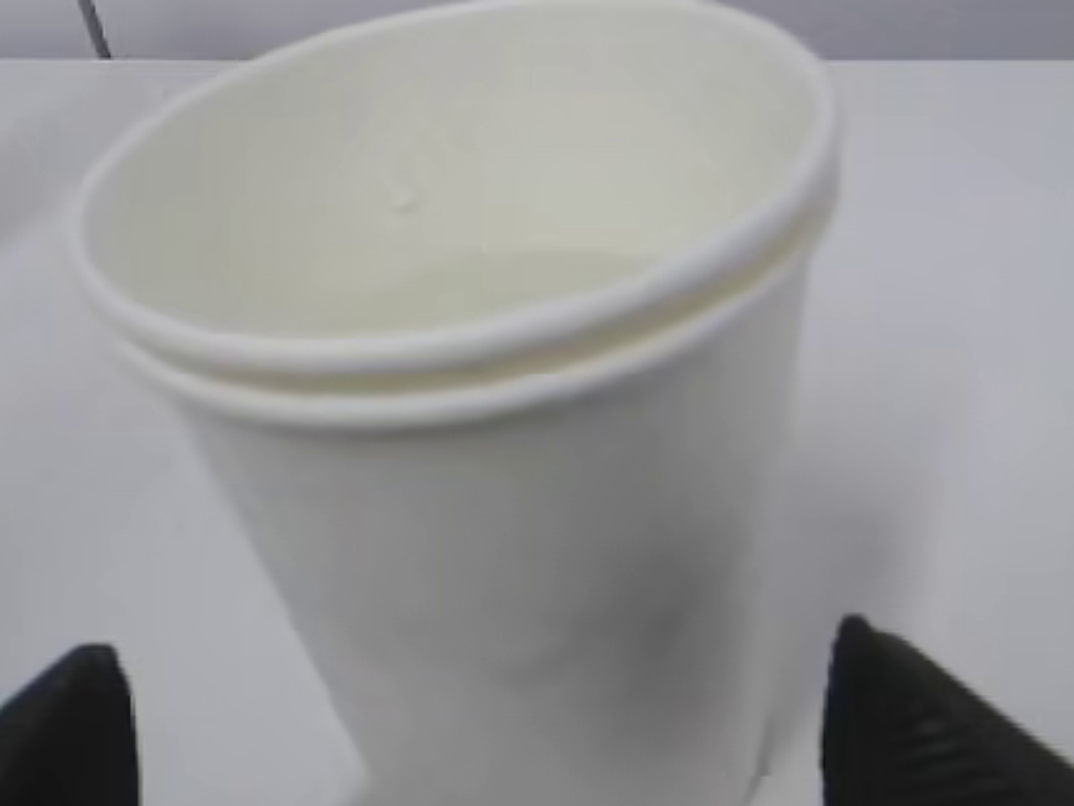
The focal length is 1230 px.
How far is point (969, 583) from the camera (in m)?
0.19
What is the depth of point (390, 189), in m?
0.16
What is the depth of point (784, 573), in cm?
19.4
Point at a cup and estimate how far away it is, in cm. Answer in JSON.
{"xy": [485, 523], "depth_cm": 10.8}
